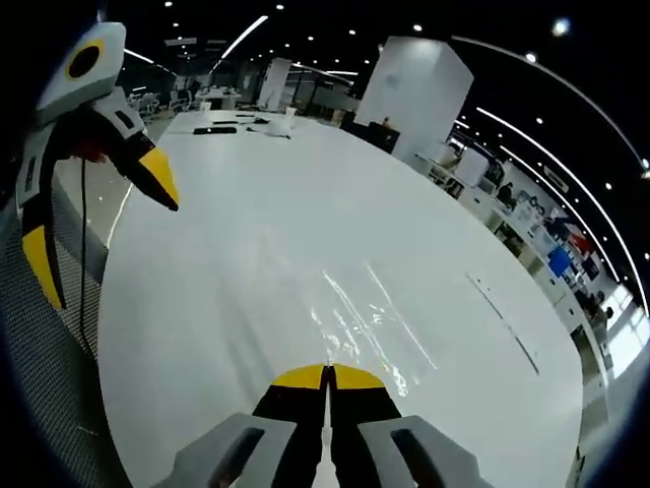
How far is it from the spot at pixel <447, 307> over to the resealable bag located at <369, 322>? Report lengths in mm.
About 152 mm

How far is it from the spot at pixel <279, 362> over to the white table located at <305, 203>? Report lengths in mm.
About 279 mm

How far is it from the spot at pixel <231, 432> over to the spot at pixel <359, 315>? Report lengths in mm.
About 199 mm

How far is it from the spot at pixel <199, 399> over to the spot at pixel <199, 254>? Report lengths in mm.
About 161 mm

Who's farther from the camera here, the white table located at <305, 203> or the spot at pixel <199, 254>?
The white table located at <305, 203>

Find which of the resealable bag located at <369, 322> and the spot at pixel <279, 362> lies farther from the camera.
The resealable bag located at <369, 322>

